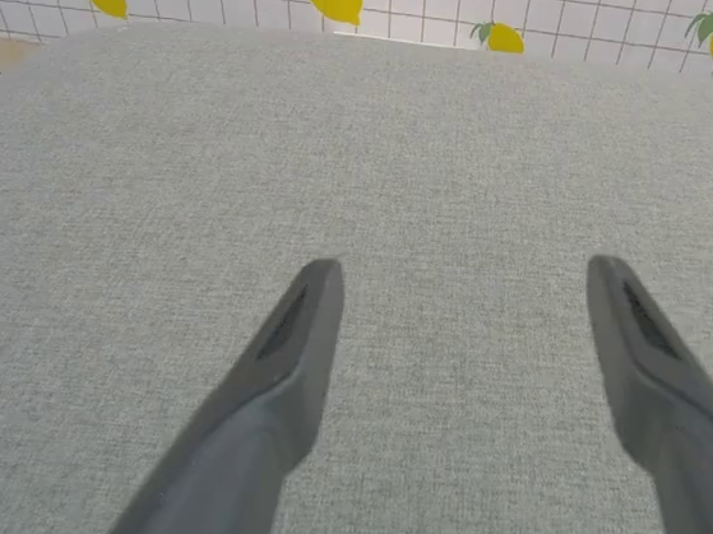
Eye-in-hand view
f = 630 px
Of point (703, 286) and the point located at (443, 128), which one is farther from the camera?
The farther one is the point located at (443, 128).
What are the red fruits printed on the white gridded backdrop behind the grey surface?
They're yellow, and look like lemons.
Distance of point (671, 108) from the lens?
Around 34.2 cm.
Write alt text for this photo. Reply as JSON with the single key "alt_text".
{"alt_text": "Two dark gripper fingers over an empty grey fabric-like surface, with a white gridded backdrop printed with yellow fruit behind it."}
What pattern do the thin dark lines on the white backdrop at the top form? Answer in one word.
Grid
